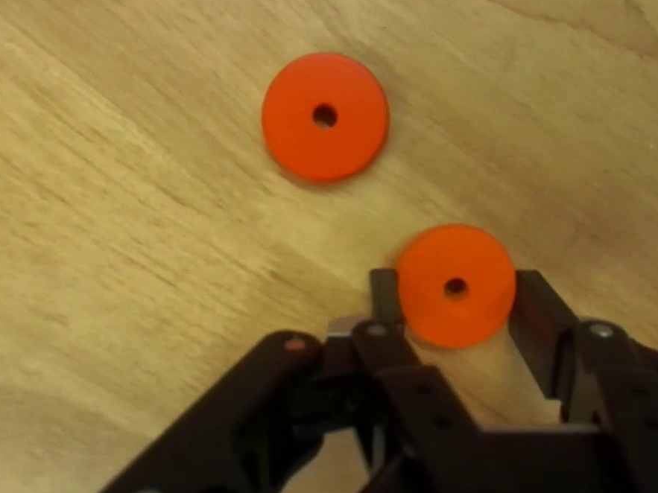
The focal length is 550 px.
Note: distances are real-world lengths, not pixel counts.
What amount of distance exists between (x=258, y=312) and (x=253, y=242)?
0.022 m

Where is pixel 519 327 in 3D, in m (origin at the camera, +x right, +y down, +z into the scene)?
(0.056, 0.024, 0.159)

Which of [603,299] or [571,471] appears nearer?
[571,471]

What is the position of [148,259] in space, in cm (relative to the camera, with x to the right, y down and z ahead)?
(-5.5, 0.4, 17.1)

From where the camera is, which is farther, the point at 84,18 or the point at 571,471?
the point at 84,18

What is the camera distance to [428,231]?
0.538ft

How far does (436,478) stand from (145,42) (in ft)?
0.477

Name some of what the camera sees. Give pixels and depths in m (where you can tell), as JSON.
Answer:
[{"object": "red disc", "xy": [324, 149], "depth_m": 0.157}, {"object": "orange ring", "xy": [456, 317]}]

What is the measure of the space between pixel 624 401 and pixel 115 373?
0.145 m

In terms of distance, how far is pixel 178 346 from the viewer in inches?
6.87

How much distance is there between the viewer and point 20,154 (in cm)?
16.8

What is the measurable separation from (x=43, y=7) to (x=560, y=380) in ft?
0.577

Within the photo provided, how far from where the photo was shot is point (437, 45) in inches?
6.41

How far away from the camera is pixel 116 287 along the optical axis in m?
0.172

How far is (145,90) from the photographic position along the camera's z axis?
16.5 cm

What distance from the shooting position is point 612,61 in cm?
16.3

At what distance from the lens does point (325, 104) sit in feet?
0.512
